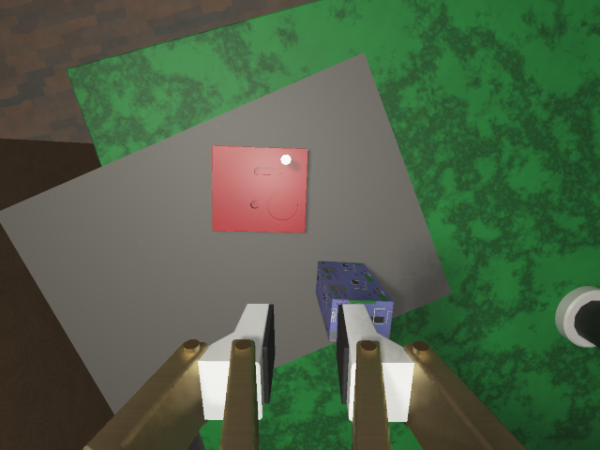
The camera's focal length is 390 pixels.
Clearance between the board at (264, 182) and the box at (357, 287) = 2 inches
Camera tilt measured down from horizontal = 79 deg
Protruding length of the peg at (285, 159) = 2 inches
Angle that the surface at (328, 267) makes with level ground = 90 deg
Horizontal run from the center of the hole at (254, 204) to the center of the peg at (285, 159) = 3 inches
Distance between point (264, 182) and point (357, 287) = 7 inches
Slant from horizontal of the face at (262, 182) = 0 deg
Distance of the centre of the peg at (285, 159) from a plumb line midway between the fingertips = 2 inches
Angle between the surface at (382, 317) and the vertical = 90 deg
